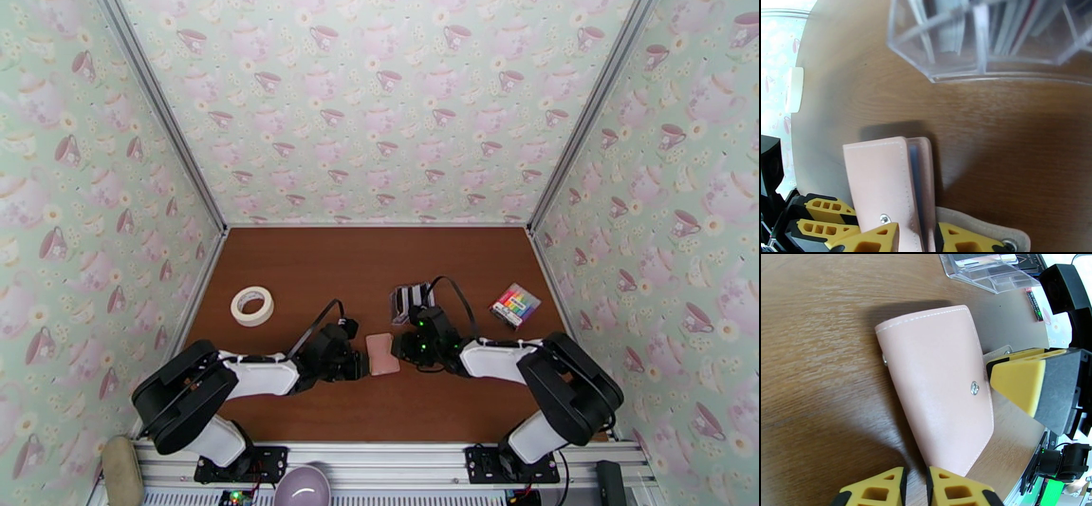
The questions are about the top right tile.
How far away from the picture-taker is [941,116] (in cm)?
9.3

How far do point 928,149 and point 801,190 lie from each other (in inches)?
21.99

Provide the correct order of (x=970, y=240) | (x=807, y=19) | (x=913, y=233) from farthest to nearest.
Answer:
(x=807, y=19) > (x=913, y=233) > (x=970, y=240)

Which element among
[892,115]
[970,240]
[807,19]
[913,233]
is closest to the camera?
[970,240]

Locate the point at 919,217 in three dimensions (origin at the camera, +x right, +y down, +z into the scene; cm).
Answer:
(-0.3, 4.7, 9.4)

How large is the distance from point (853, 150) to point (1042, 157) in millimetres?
111

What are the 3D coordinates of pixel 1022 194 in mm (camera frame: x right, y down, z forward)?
(46, 27, 69)

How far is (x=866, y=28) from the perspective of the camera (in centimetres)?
13.3

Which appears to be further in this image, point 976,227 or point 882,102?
point 882,102

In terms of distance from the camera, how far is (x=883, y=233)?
0.07 m

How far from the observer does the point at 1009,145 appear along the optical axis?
7.2 cm

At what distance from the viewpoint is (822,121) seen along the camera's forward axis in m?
0.21

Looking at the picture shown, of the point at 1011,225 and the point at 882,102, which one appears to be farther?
the point at 882,102

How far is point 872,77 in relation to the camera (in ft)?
0.42

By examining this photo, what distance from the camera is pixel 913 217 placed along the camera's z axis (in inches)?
3.50

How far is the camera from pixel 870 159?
102mm

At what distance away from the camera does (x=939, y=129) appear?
0.10 m

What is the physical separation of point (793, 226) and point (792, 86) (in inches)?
12.50

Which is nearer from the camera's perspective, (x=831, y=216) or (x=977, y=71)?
(x=977, y=71)

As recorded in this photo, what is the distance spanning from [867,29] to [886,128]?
0.319 ft

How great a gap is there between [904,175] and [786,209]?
14.7cm

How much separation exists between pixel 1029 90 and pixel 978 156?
4.0 centimetres

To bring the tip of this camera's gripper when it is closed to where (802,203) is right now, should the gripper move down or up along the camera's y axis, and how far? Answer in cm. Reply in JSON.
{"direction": "down", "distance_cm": 1.9}

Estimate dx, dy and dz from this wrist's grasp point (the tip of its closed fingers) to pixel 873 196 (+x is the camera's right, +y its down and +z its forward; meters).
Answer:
(-0.035, -0.010, 0.016)

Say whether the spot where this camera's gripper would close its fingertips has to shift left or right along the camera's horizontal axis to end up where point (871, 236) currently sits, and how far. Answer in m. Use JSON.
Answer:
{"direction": "left", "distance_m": 0.027}

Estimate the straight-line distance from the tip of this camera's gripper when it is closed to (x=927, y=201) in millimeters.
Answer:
14

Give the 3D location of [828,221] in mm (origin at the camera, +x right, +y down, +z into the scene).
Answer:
(-96, 84, 138)
